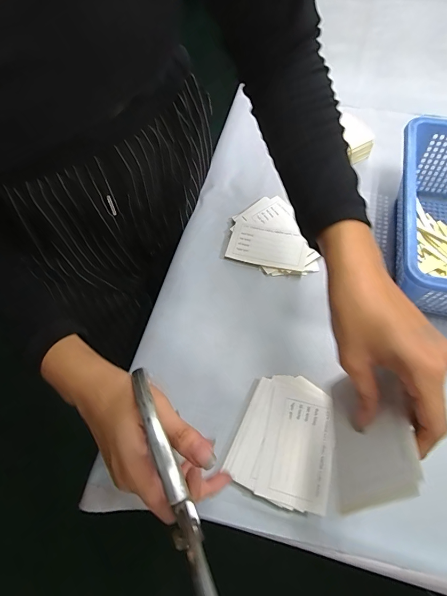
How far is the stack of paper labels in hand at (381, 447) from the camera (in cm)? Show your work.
Edge pixels: (381, 369), (381, 505)
True span: about 9.9 cm
Apparent span = 505 - 369 = 136 px
Focal length: about 350 px
Distance = focal length * true span / apparent span = 350 * 9.9 / 136 = 25.5 cm
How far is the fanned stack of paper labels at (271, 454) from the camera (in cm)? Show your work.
Edge pixels: (282, 375), (283, 509)
True span: about 13.5 cm
Apparent span = sqrt((283 - 282)^2 + (509 - 375)^2) = 134 px
Distance = focal length * true span / apparent span = 350 * 13.5 / 134 = 35.3 cm
